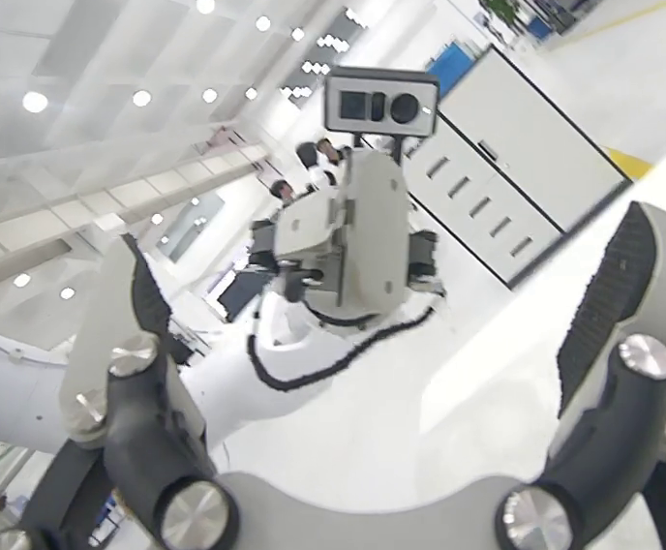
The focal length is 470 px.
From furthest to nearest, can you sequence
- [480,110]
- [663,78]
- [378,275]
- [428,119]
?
[663,78] → [480,110] → [428,119] → [378,275]

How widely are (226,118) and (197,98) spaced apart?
47.6cm

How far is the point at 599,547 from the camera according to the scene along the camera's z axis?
0.828 feet

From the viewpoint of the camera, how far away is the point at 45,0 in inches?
121.90

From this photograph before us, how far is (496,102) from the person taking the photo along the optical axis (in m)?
1.627

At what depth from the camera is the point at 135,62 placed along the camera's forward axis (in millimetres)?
4270

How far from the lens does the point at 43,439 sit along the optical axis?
48.2 centimetres

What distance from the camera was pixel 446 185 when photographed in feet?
5.687

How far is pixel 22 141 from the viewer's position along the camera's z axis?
4.044 meters

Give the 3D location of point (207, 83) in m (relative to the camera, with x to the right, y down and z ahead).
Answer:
(-1.520, -2.331, 5.426)

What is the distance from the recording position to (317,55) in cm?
548.4

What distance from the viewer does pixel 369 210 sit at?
15.7 centimetres

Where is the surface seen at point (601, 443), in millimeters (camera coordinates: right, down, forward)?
(39, 25, 69)

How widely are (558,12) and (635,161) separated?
3.775m

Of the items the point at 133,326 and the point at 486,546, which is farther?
the point at 133,326

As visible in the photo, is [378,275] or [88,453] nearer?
[88,453]

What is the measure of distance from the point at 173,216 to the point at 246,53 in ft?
7.285

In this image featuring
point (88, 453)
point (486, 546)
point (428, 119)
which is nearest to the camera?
point (486, 546)

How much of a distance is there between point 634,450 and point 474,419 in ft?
1.335

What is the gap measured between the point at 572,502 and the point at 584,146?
1.903 meters

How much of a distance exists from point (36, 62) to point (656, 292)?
14.674 feet

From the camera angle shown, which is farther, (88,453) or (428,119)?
(428,119)

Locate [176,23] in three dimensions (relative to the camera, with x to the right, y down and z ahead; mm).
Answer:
(-1534, -2457, 4259)
